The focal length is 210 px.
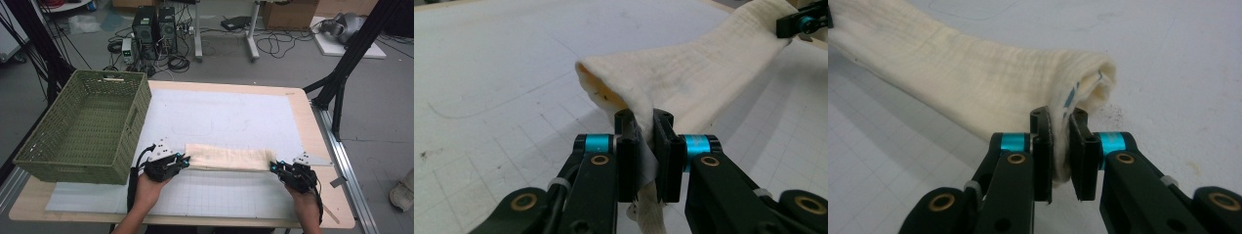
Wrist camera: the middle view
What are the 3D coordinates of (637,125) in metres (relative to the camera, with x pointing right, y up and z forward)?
(0.007, -0.004, 0.096)

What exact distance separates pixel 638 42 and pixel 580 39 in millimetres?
76

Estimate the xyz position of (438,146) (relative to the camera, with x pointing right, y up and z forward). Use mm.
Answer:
(-131, -21, 151)

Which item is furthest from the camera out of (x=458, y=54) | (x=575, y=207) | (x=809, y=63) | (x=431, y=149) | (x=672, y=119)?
(x=809, y=63)

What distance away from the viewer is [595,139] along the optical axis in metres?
0.086

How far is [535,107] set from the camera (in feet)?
0.611

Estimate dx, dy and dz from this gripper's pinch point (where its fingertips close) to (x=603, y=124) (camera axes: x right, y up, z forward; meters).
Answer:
(-0.024, 0.001, 0.069)

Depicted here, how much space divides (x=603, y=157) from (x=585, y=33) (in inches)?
9.98

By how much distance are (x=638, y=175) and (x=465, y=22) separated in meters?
0.316

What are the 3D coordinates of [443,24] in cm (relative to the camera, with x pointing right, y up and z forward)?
(-22.2, 11.6, 26.3)

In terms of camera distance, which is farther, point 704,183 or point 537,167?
point 537,167

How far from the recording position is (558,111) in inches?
7.33

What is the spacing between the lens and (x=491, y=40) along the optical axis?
0.252m

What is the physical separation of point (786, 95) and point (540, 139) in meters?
0.268

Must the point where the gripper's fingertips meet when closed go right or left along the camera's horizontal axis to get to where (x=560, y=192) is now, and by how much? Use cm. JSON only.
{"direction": "left", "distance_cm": 2.8}

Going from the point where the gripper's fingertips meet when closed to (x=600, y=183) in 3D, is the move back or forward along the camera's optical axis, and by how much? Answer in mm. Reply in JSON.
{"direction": "back", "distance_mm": 52}

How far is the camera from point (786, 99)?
236 mm

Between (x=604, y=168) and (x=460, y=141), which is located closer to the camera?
(x=604, y=168)

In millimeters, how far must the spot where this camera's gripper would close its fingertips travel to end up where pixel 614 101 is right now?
24

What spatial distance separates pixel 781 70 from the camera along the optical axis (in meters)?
0.280

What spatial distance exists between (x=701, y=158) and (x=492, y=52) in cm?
25.2

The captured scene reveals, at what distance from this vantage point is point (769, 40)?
0.806 ft

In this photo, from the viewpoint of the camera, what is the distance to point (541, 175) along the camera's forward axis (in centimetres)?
14.5

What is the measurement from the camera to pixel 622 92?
11.0 centimetres

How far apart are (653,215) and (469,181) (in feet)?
0.399

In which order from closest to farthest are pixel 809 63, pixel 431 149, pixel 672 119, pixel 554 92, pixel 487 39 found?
1. pixel 672 119
2. pixel 431 149
3. pixel 554 92
4. pixel 487 39
5. pixel 809 63
